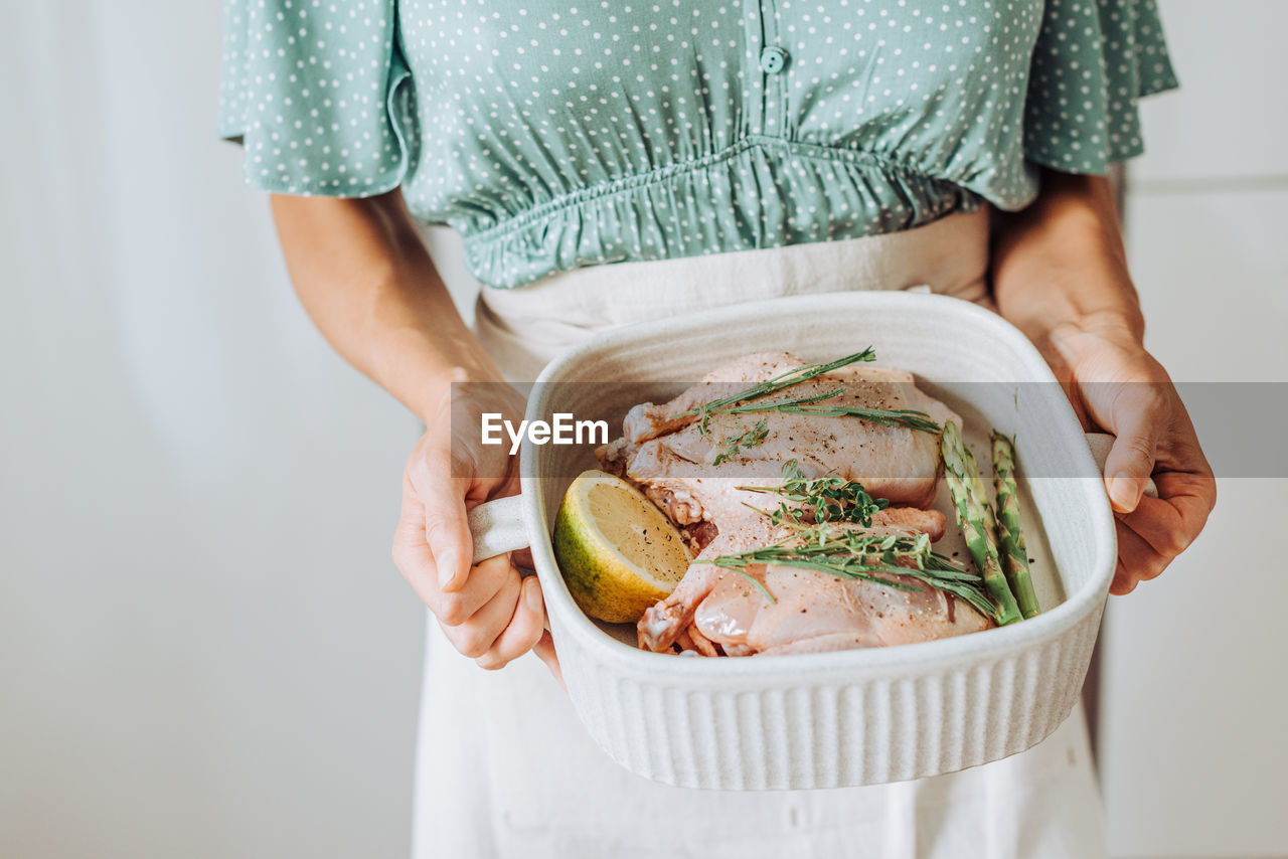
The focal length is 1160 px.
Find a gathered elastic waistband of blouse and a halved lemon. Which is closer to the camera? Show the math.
Gathered elastic waistband of blouse: at (716, 209), depth ≈ 70.5 cm
Halved lemon: at (616, 549), depth ≈ 53.5 cm
Compare the depths: 53.5 < 70.5
Closer to the camera: halved lemon
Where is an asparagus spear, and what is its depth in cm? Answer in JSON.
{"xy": [976, 519], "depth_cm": 56.7}
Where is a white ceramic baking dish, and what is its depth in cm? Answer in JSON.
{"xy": [847, 684], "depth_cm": 46.2}
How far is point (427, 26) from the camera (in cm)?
66.3
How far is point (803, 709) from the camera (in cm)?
47.0
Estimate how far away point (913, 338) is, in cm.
62.9
